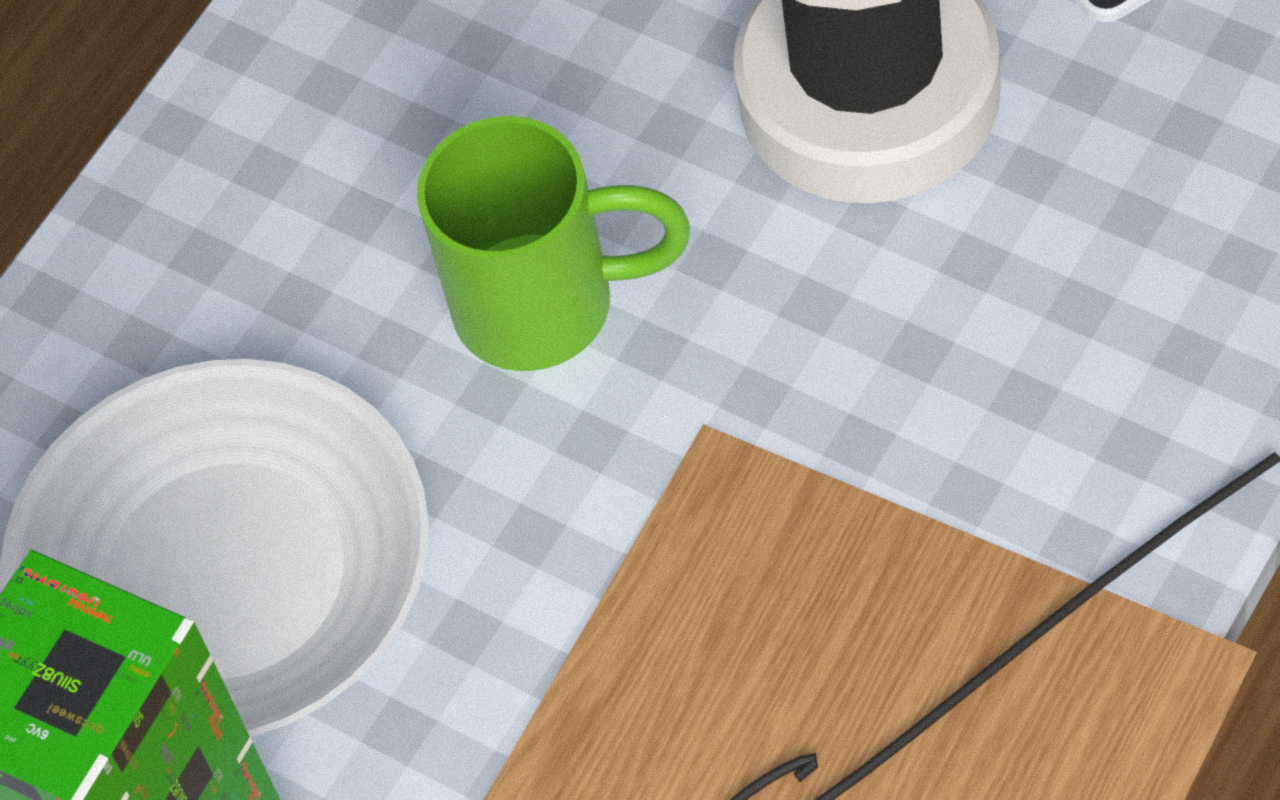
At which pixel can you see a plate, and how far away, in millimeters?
(241, 522), 1408 millimeters

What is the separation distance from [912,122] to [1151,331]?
0.127m

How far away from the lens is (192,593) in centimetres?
139.4

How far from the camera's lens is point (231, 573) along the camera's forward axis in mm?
1397

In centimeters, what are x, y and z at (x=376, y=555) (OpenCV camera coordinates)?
(-10.2, 6.0, 138.6)

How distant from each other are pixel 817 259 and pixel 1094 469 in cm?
14.7

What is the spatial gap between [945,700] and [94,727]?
0.341m

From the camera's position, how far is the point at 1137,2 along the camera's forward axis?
148.4cm

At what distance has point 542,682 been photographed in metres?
1.363

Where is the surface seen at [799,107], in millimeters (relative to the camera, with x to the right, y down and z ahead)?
(64, -118, 1440)

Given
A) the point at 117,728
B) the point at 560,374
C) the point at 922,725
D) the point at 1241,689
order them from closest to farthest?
the point at 117,728 < the point at 922,725 < the point at 560,374 < the point at 1241,689

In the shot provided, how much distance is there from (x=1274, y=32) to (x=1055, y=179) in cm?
11.4

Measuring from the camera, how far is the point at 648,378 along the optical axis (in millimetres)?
1425

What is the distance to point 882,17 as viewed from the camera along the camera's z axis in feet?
4.534

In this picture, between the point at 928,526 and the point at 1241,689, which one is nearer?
the point at 928,526

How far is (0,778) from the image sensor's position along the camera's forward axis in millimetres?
1162

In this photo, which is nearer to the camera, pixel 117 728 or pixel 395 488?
pixel 117 728

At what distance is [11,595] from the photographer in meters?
1.184
